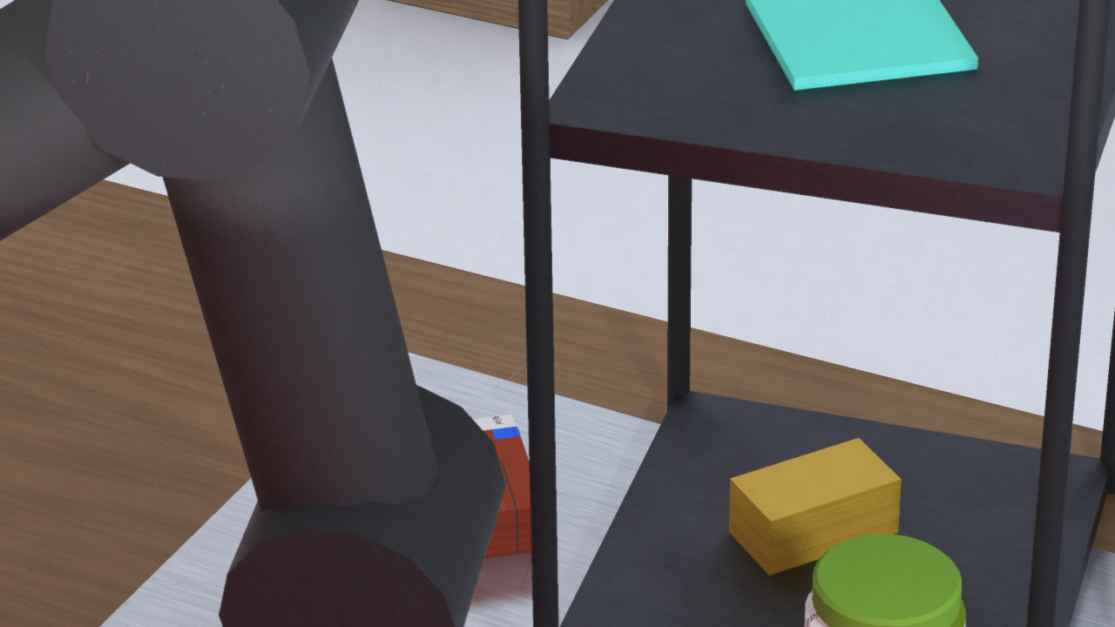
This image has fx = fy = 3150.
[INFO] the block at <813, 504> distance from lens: 1.60 m.
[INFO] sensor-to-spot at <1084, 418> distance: 2.89 m.
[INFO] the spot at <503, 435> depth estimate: 1.69 m.
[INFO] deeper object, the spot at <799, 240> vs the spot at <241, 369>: The spot at <799, 240>.
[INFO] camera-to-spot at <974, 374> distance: 2.95 m.
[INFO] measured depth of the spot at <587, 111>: 1.40 m.
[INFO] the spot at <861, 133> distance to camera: 1.38 m.
